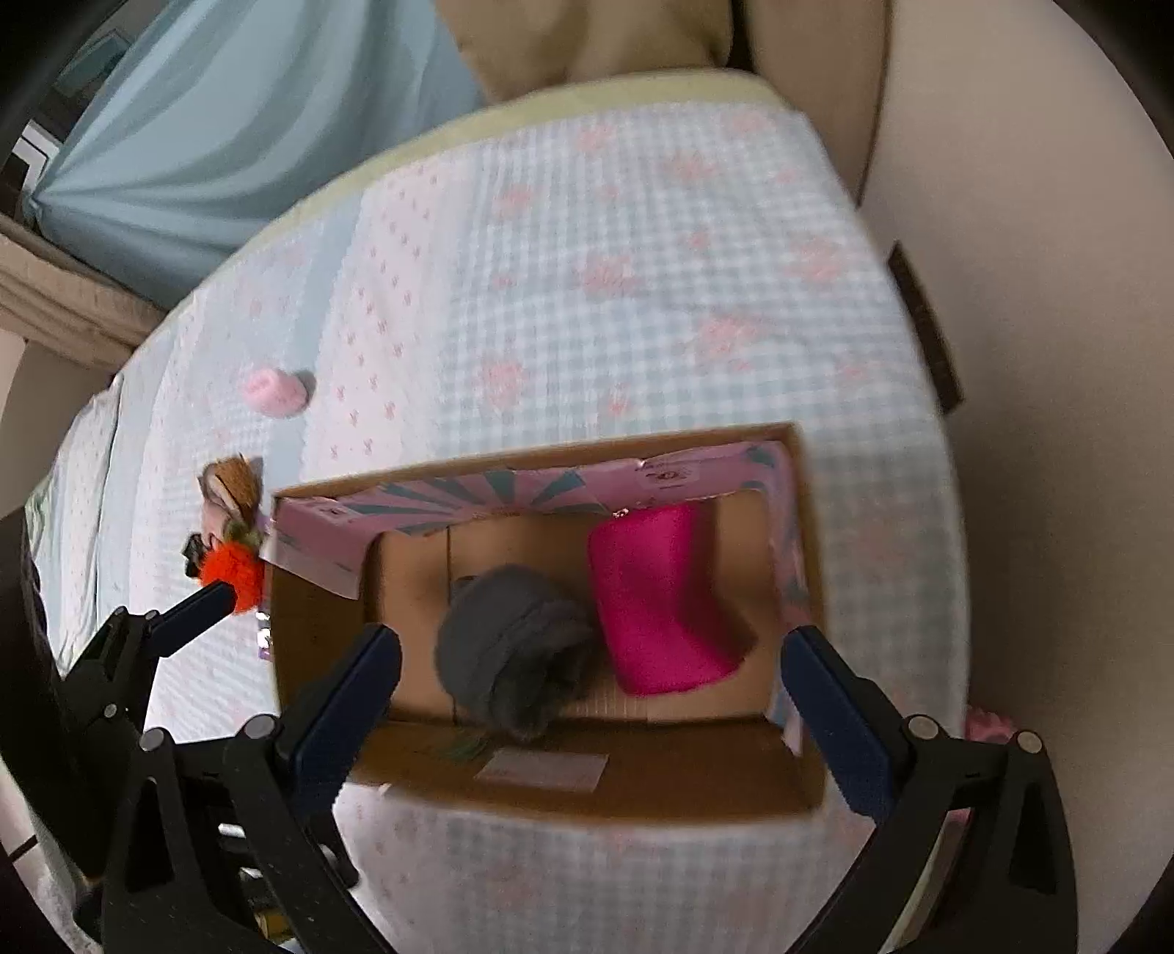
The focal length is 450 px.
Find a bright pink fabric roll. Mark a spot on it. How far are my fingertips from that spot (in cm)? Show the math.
Where the fingertips would meet: pixel (591, 624), depth ≈ 12.9 cm
Bright pink fabric roll: pixel (660, 601), depth ≈ 22.5 cm
Ahead = object depth - fingertip depth = 22.5 - 12.9 = 9.6 cm
Right of the fingertips ≈ 3.6 cm
Down from the fingertips ≈ 1.5 cm
Total distance = √(ahead² + right² + down²) = √(9.6² + 3.6² + 1.5²) = 10.4 cm
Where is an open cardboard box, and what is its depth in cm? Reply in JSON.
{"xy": [588, 787], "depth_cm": 18.6}
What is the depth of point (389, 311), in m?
0.39
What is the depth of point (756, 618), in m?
0.24
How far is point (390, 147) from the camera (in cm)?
64.5
